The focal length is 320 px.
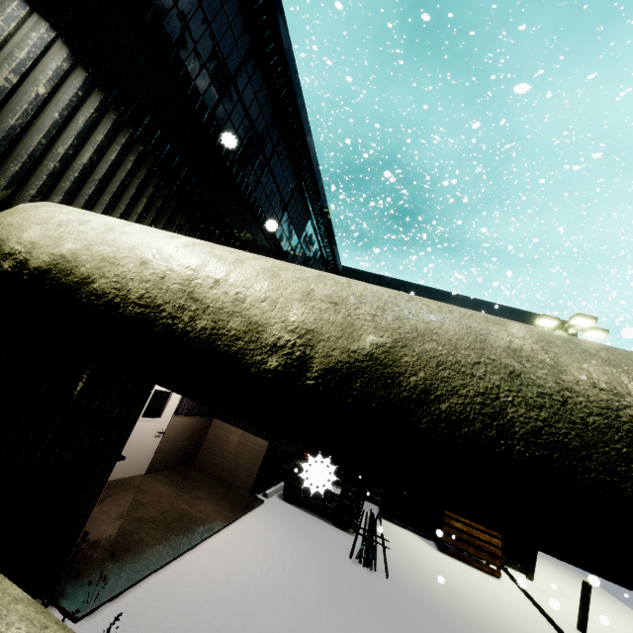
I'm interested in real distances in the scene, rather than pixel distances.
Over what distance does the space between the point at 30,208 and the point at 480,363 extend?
123 inches

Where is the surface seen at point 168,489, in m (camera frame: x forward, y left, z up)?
(7.46, 3.48, -4.07)

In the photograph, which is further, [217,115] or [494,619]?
[494,619]

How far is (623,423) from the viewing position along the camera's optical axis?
3.88 ft

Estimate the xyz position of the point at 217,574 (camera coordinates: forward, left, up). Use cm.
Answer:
(517, 162, -421)

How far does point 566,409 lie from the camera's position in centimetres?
123

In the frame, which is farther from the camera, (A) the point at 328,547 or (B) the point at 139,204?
(A) the point at 328,547

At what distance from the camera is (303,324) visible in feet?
5.07

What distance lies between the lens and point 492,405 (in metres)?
1.28

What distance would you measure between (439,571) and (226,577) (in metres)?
7.05

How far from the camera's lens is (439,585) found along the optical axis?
8.13m

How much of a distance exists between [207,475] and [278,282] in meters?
9.56

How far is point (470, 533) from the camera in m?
11.1

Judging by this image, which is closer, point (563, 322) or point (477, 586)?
point (477, 586)

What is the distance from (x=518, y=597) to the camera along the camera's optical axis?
30.9ft

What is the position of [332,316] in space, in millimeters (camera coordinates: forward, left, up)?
(1545, -80, -2)

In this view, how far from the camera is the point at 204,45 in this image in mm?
3654

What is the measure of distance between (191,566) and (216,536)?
123 centimetres

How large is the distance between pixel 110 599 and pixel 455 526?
37.0 ft

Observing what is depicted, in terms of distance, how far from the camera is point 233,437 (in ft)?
32.2

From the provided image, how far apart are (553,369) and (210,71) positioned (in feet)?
15.3

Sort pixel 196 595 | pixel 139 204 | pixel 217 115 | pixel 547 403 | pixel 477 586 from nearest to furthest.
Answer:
pixel 547 403
pixel 139 204
pixel 217 115
pixel 196 595
pixel 477 586

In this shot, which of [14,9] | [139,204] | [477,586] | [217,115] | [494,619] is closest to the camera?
[14,9]
